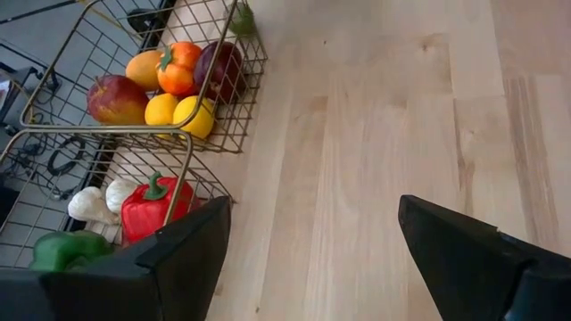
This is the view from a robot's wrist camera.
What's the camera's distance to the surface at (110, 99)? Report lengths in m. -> Close to 0.399 m.
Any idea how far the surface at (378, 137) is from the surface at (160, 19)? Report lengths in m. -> Estimated: 0.493 m.
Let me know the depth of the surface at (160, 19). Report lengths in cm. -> I'd say 55.9 cm.
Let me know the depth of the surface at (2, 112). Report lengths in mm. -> Roughly 2262 mm from the viewpoint.
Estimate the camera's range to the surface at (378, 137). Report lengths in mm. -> I'd estimate 322 mm.
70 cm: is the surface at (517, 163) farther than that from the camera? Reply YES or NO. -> NO.
